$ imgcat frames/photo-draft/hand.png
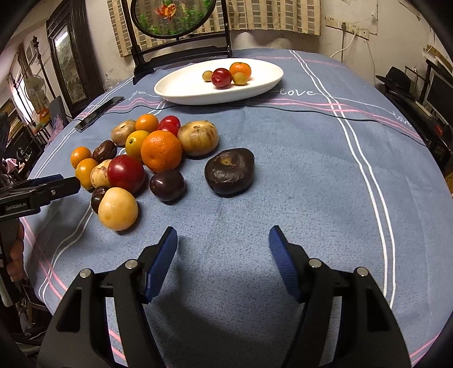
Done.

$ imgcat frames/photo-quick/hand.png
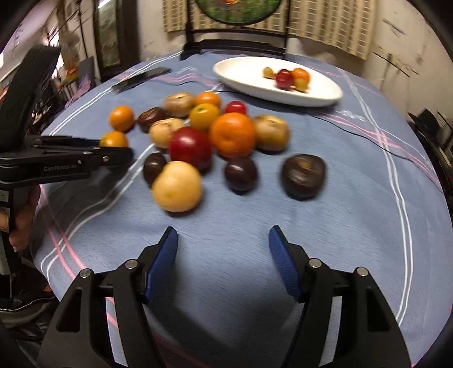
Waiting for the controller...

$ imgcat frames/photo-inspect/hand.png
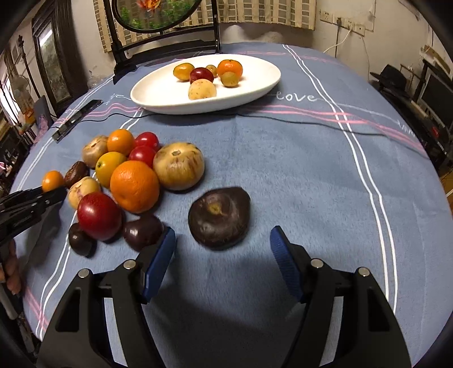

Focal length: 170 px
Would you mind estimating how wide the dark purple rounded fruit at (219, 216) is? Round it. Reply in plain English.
The width of the dark purple rounded fruit at (219, 216) is 4 cm.

